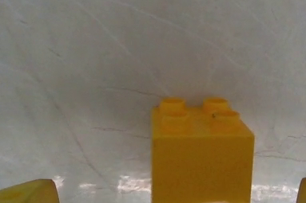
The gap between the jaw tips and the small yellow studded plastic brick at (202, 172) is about 1.0 cm.
